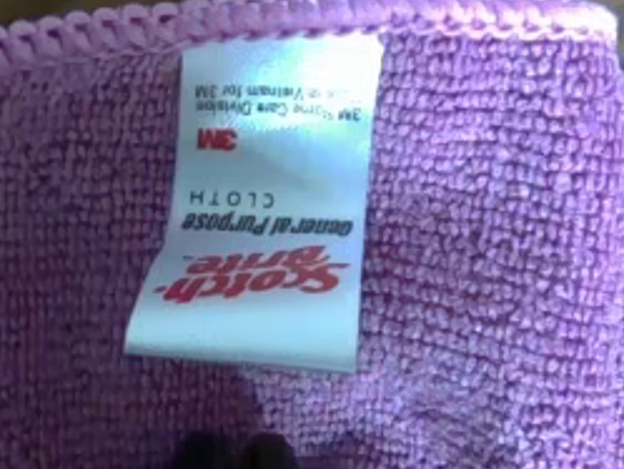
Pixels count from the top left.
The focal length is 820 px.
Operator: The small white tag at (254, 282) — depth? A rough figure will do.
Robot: Close to 9 centimeters.
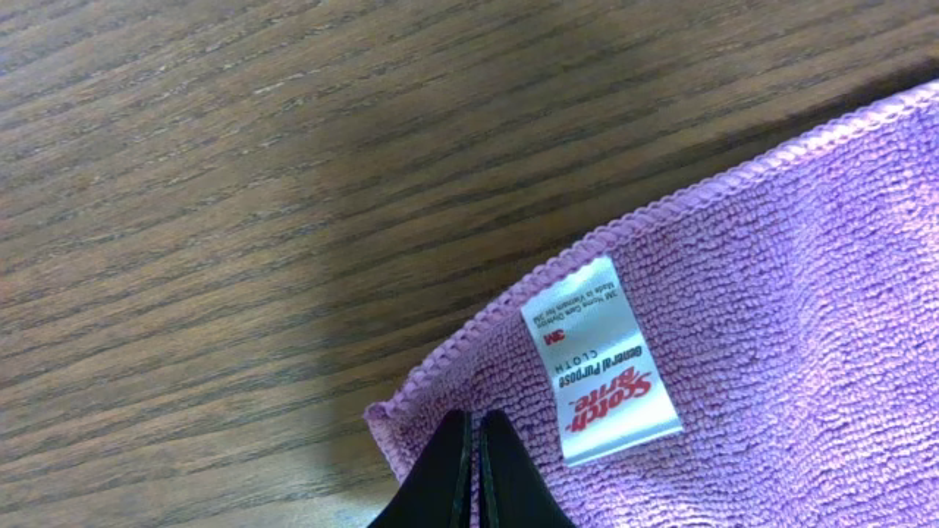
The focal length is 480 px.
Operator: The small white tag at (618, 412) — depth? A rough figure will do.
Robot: Close to 10 centimeters.
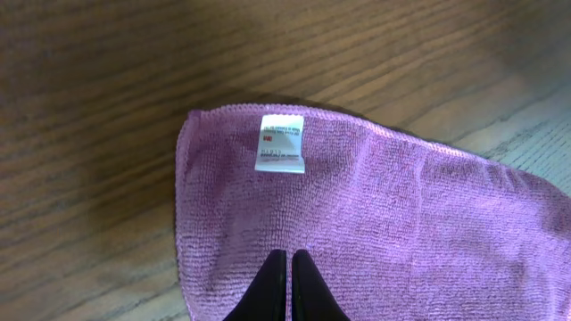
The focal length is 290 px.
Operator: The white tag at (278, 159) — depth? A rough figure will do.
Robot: Close to 14 centimeters.
